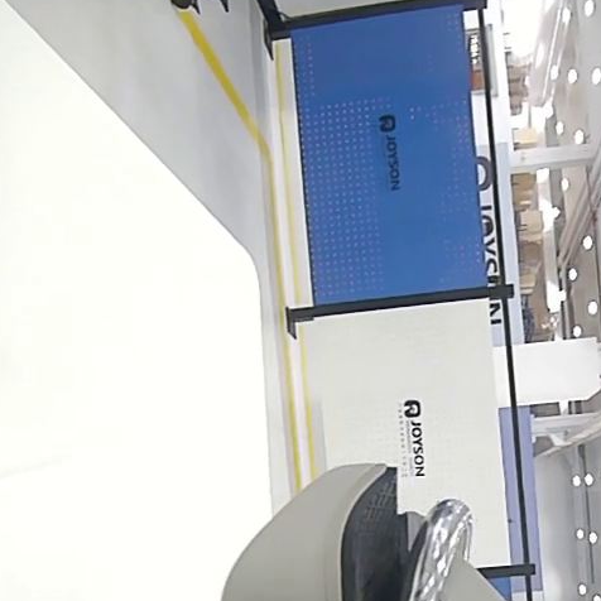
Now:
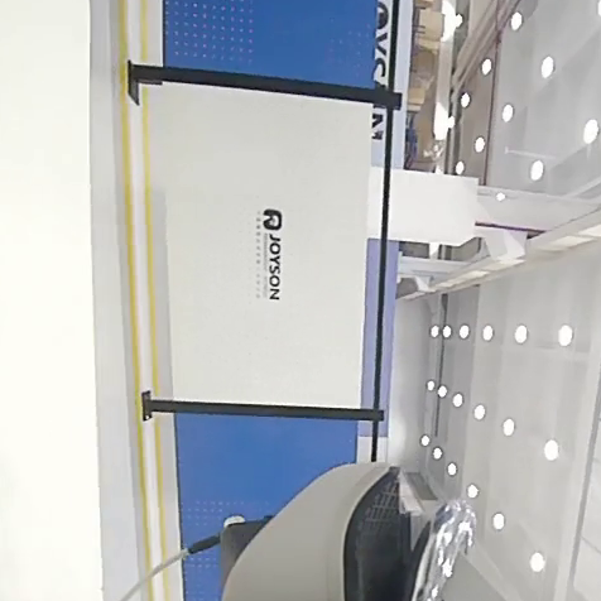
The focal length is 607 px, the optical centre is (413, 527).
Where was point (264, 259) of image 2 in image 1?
[408, 443]
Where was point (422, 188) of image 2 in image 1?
[544, 356]
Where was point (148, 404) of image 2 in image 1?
hidden
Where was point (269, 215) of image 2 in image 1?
[409, 405]
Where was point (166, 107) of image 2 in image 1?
[317, 337]
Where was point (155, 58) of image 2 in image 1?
[307, 301]
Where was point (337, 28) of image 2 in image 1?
[450, 244]
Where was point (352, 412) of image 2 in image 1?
[504, 569]
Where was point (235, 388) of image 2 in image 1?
hidden
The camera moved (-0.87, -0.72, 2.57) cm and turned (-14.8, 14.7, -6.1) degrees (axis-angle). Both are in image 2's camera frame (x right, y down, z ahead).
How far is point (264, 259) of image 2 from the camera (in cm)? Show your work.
Same point in image 1: (408, 443)
Lens distortion: small
With the camera's turn undone = (408, 443) rotated by (14.8, -14.7, 6.1) degrees = (261, 257)
Parallax in x = 261 - 264 = -3 px, too small to triangulate
Depth ≈ 271.8 cm
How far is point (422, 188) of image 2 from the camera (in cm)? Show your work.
Same point in image 1: (544, 356)
Lens distortion: small
With the camera's turn undone = (544, 356) rotated by (14.8, -14.7, 6.1) degrees = (419, 185)
Parallax in x = 419 - 422 = -3 px, too small to triangulate
Depth ≈ 572.0 cm
